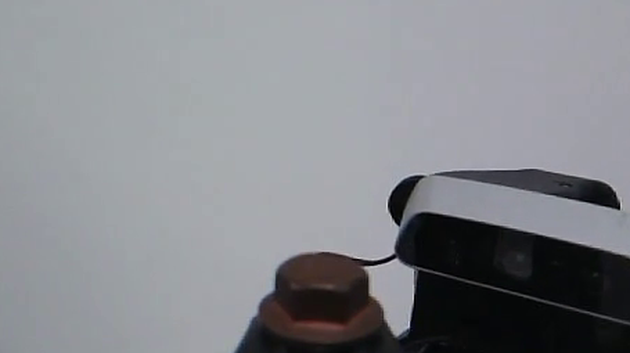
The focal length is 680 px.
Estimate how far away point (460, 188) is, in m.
0.208
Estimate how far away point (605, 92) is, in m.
0.660
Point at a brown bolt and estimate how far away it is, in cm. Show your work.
Location: (321, 305)
Edge pixels: (321, 254), (321, 344)
Apparent size = 344 - 254 = 90 px
Actual size: about 1.3 cm
Depth = focal length * actual size / apparent size = 680 * 1.3 / 90 = 9.8 cm
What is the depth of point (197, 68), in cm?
70.5
